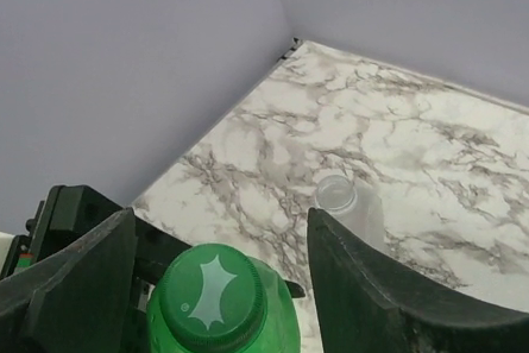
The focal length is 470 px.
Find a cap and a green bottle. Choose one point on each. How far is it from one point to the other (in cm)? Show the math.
Cap: pixel (212, 287), depth ≈ 13.9 cm
Green bottle: pixel (225, 333), depth ≈ 13.7 cm
Gap in the image plane ≈ 1.4 cm
Depth gap = 13.9 − 13.7 = 0.2 cm
Distance = √(gap in the image plane² + depth gap²) = √(1.4² + 0.2²) = 1.4 cm
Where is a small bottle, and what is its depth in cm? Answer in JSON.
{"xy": [351, 202], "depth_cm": 44.3}
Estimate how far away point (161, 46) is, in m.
0.793
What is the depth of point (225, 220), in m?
0.750
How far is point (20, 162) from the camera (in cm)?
70.1
